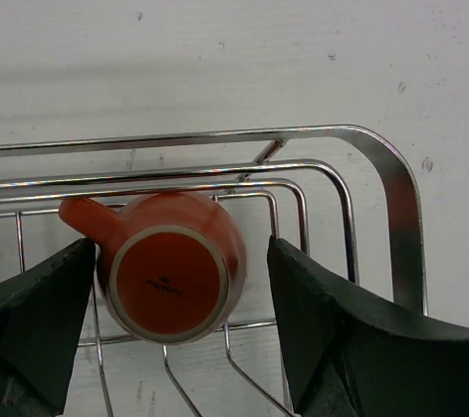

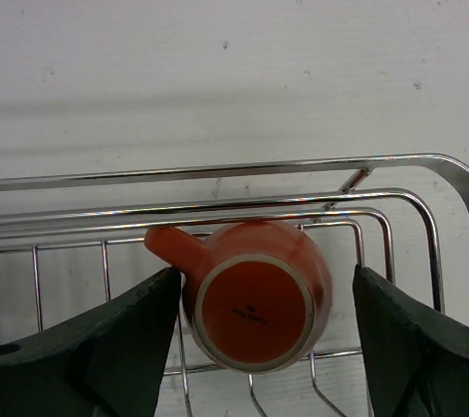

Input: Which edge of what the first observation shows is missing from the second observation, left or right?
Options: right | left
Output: right
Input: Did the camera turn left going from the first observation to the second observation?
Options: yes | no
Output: yes
